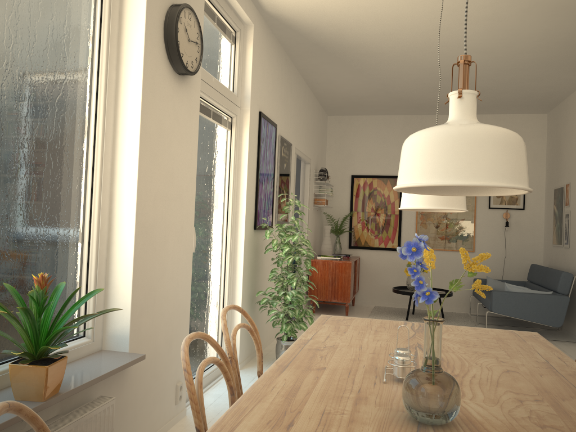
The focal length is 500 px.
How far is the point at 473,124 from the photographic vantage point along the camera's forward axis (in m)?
0.80

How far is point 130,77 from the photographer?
237cm

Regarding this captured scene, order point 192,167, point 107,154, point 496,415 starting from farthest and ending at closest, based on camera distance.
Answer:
1. point 192,167
2. point 107,154
3. point 496,415

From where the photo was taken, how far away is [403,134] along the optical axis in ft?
24.8

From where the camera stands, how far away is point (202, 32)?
302cm

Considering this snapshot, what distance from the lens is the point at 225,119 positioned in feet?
12.4

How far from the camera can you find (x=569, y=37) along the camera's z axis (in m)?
4.36

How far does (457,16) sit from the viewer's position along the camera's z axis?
4027 mm

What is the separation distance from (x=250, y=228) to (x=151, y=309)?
5.46 ft

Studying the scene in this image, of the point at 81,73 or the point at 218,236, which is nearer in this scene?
the point at 81,73

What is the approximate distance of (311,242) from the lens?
6851mm

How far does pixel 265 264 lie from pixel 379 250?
341cm

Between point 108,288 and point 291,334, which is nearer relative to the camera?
point 108,288

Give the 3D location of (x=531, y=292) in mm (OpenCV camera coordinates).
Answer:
(2711, 897, 5559)

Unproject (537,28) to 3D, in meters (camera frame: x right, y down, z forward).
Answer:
(2.10, -1.55, 4.20)

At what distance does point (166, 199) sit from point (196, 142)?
19.7 inches

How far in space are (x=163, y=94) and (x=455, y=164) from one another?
6.78 ft

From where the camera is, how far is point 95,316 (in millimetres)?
1837

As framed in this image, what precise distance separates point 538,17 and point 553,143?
3.28 m

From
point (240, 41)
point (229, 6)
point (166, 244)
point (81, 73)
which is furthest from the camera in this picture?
point (240, 41)

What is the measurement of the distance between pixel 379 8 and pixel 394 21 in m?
0.27

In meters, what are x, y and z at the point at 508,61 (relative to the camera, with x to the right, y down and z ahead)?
(2.22, -1.52, 5.02)

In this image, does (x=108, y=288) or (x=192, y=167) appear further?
(x=192, y=167)
